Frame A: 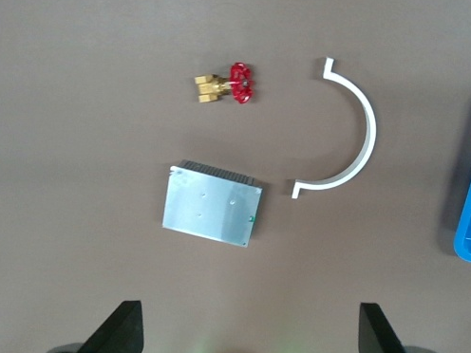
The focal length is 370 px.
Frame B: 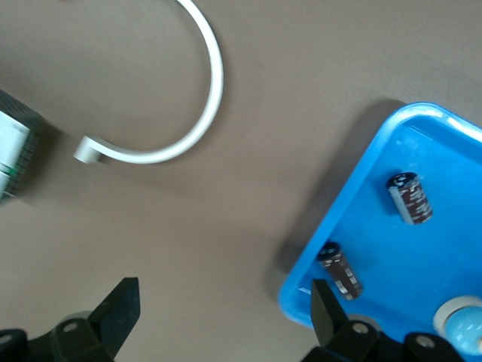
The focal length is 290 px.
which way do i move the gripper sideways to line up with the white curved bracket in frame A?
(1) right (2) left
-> 1
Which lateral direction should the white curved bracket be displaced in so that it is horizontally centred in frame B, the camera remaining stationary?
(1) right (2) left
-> 1
